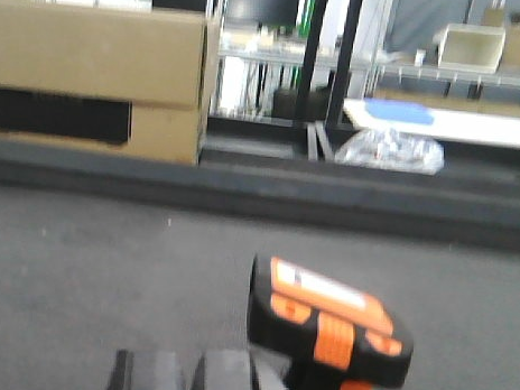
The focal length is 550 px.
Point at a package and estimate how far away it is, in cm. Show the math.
Pixel: (382, 149)
Opposite edges: (345, 143), (442, 156)
Size in pixels = sqrt((442 - 345)**2 + (156 - 143)**2) = 98 px
Physical size ~ 27.3 cm
Distance = focal length * physical size / size in pixels = 550 * 27.3 / 98 = 153.2 cm
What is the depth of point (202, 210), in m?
0.933
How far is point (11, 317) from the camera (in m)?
0.589
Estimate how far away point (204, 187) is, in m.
0.914
